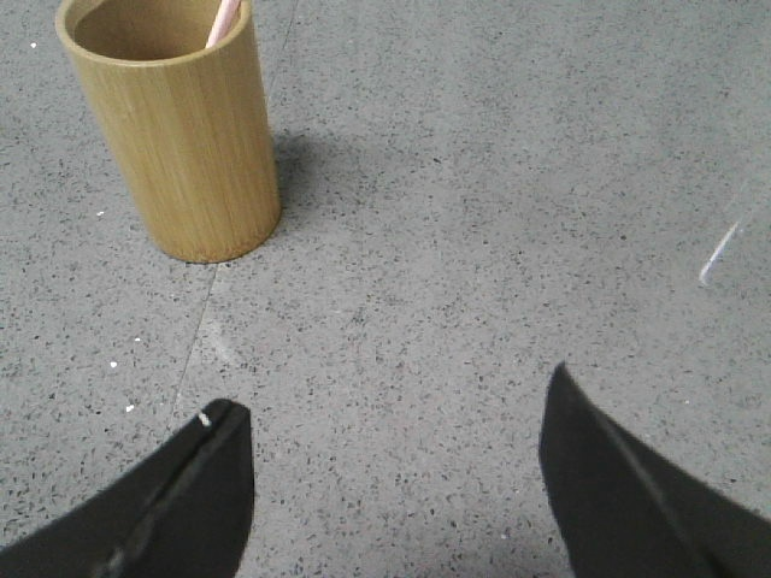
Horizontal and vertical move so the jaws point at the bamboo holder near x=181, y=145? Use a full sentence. The horizontal and vertical correction to target the bamboo holder near x=181, y=145 is 9.5 cm left and 3.1 cm up.
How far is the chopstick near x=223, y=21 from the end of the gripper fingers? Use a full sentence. The straight-line distance between the gripper tips and the chopstick near x=223, y=21 is 22.9 cm.
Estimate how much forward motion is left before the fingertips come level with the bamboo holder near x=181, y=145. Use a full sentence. The fingertips would draw even with the bamboo holder near x=181, y=145 after a forward move of 17.5 cm.
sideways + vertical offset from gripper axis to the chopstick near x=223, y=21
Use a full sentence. To center the chopstick near x=223, y=21 on the tool axis, the gripper moves 7.7 cm left and 8.4 cm up.
